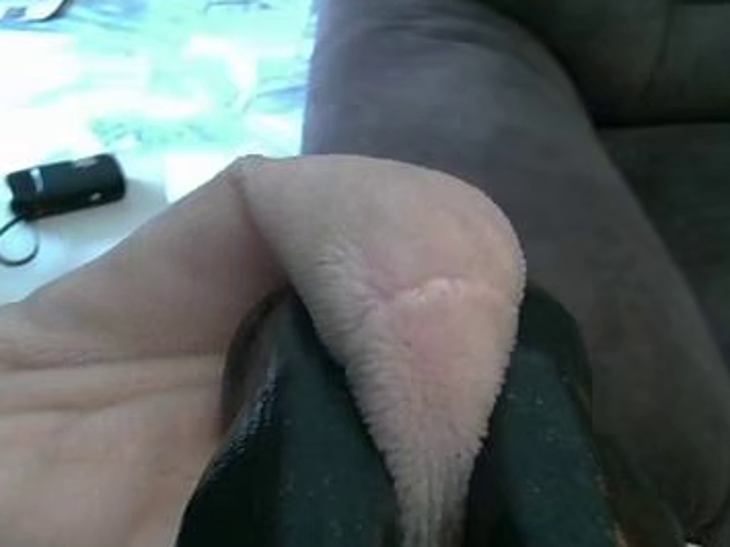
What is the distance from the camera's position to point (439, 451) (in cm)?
6.0

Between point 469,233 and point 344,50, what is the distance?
70.4 centimetres

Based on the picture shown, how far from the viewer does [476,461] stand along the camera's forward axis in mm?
61

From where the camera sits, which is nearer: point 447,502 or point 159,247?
point 447,502

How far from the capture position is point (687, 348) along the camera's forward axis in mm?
469

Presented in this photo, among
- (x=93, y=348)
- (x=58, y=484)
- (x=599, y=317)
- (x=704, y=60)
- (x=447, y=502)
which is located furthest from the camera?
(x=704, y=60)

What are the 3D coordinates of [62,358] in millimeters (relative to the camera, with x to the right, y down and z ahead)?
(-41, 12, 113)

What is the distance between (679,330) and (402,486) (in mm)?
453

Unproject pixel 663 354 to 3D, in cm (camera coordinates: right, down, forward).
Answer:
(15.9, 4.3, 45.2)

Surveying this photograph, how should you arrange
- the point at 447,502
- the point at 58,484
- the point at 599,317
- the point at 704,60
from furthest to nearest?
the point at 704,60 > the point at 599,317 > the point at 58,484 > the point at 447,502

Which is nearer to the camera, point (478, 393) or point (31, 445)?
point (478, 393)

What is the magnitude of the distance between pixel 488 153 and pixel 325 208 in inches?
19.21

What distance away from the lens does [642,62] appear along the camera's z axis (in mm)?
863

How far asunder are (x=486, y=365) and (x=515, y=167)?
0.494 m

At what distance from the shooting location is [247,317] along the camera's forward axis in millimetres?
93

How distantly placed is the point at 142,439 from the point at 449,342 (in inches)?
1.90

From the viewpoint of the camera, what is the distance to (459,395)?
0.063 m

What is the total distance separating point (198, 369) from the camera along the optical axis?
4.23 inches

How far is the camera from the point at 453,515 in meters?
0.060

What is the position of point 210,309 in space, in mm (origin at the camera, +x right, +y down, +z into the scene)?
(-20, 5, 107)

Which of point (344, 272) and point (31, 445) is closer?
point (344, 272)

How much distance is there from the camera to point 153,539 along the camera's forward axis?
0.281 feet

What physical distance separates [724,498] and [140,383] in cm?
42.9
